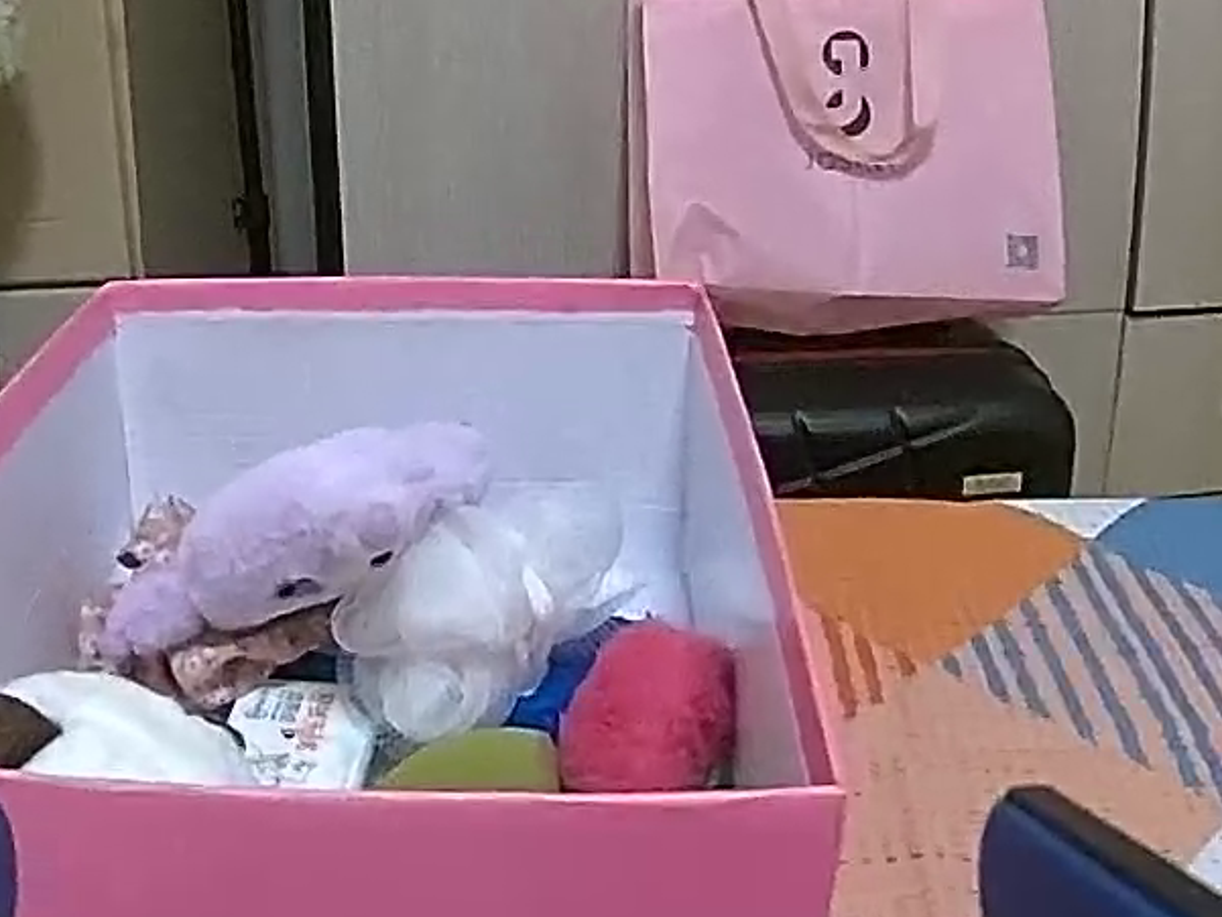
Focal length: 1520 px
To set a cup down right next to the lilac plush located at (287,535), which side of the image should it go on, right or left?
left
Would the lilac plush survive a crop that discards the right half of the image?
yes
